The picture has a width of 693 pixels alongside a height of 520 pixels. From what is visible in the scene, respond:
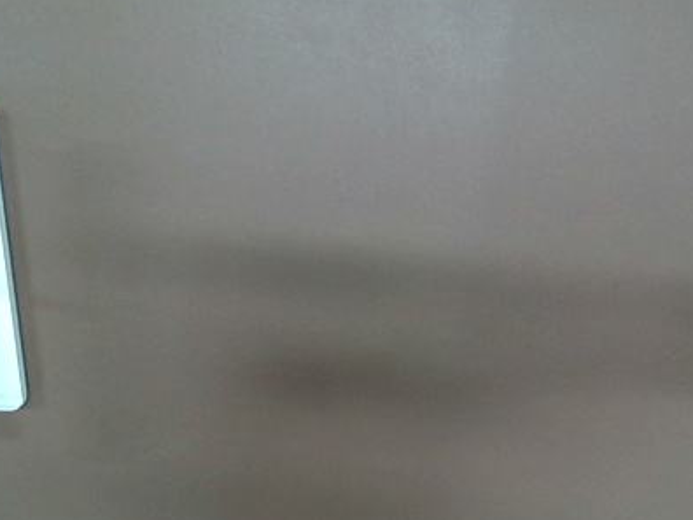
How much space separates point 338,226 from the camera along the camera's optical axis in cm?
53.4

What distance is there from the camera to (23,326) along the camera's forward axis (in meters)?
0.564

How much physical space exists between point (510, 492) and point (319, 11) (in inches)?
16.60

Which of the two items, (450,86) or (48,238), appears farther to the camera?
(48,238)

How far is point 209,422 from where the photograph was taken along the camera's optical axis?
22.61 inches

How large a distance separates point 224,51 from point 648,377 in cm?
42.4

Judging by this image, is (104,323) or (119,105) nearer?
(119,105)

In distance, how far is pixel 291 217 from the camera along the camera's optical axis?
53.5 cm

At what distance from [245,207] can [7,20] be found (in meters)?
0.212

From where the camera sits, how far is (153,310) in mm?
556

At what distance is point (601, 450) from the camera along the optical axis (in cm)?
56.2

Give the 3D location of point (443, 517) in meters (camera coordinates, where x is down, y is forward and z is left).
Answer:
(0.227, 0.582, -0.086)

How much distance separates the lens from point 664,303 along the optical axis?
1.745ft

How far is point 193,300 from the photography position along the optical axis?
1.814ft

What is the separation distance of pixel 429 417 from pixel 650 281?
213 millimetres

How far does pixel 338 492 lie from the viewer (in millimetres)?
582

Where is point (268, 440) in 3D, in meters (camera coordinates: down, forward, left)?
(0.153, 0.575, 0.065)

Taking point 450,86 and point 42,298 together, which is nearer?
point 450,86

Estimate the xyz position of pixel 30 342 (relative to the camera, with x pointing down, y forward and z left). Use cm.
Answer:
(6.8, 56.7, 25.5)

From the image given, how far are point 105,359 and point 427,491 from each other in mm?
293

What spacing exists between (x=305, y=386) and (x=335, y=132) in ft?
0.678
